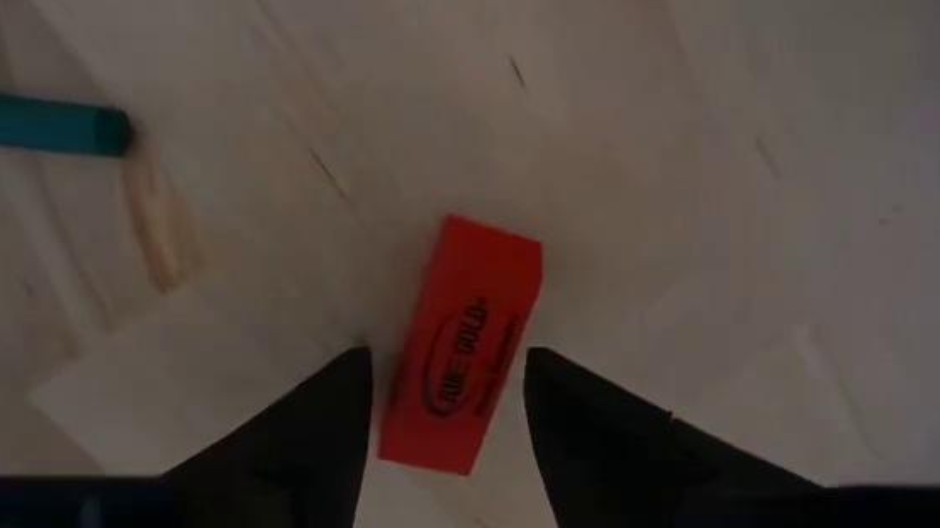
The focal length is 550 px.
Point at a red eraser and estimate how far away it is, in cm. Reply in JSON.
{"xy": [484, 275], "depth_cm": 9.9}
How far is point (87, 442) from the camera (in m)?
0.097
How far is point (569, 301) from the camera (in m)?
0.109
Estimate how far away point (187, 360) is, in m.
0.097
